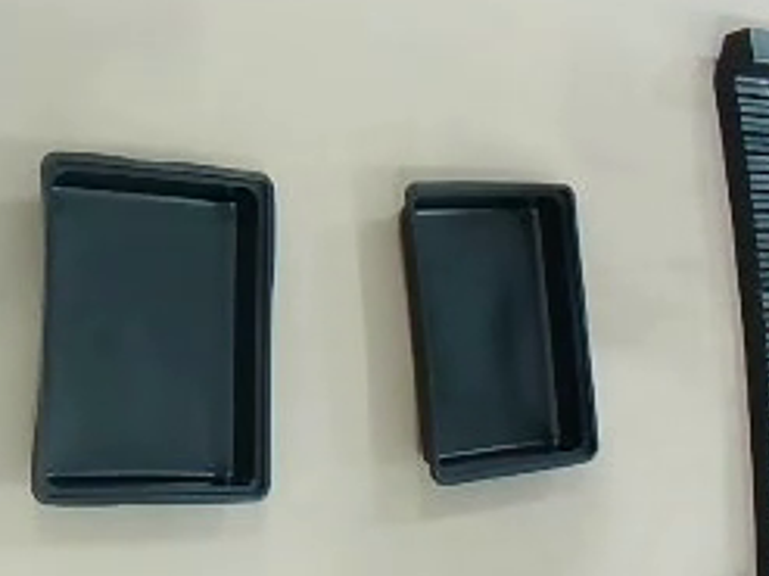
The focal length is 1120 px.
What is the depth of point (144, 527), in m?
0.645
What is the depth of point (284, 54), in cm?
67.4
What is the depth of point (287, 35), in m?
0.674
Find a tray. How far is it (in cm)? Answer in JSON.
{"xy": [160, 247], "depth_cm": 64.4}
